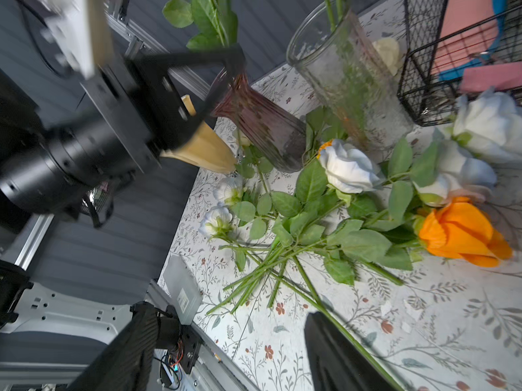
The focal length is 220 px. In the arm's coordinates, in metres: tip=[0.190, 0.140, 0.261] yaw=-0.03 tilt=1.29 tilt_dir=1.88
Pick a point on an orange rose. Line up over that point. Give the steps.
Orange rose: pixel (458, 233)
Spot straight below the gripper: (424, 361)
Gap right in the image ~ 0.079 m
Gap up in the image ~ 0.083 m
Image right, in the arm's axes = (cos(yaw), sin(yaw)) = (cos(-0.03), sin(-0.03)) = (1.000, -0.030)
Image up, in the arm's axes = (-sin(yaw), cos(yaw)) = (0.030, 1.000)
Move = gap right * image right + gap up * image up = 0.079 * (1.000, -0.030) + 0.083 * (0.030, 1.000) = (0.081, 0.081) m
Goal = tip + move = (0.190, 0.140) + (0.081, 0.081) = (0.271, 0.221) m
Distance to move = sqrt(0.081**2 + 0.081**2) = 0.115 m
Lined up before moving (within 0.02 m)? 0.115 >= 0.02, so no
